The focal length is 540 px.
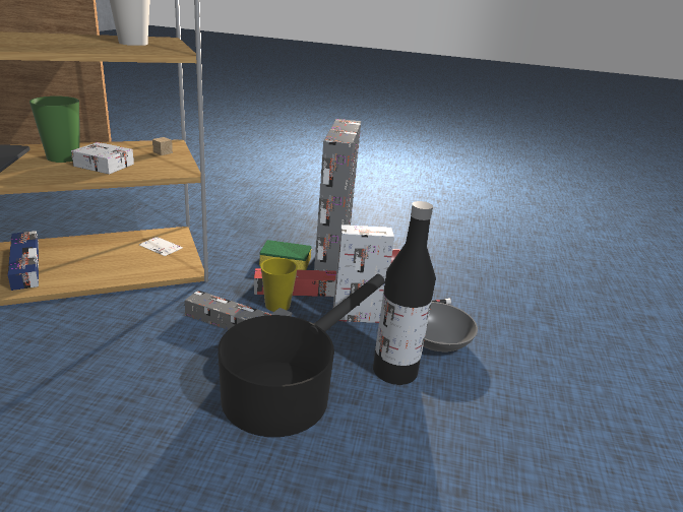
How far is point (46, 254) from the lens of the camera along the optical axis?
1.138 m

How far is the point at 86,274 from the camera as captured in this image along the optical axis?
1.080m

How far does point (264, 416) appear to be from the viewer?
743 millimetres

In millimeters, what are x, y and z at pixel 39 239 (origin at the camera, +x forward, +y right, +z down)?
(1195, -680, -38)

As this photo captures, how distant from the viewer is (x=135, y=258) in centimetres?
115.6

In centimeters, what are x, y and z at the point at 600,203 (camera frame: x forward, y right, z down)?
(175.1, 82.3, -16.7)

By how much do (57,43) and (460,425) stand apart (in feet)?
3.031

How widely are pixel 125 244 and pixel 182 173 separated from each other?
0.292 metres

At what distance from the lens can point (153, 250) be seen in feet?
3.916

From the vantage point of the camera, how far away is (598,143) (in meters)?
2.460

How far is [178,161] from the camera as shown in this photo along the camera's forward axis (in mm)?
1086

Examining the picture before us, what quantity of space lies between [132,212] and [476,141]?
4.917 ft

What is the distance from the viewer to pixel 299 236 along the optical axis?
4.433ft

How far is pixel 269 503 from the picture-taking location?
0.668m

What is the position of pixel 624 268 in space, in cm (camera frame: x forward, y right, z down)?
(134.5, 69.1, 3.1)

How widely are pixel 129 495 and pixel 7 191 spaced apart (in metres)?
0.559

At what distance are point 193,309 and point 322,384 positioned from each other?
0.343 metres
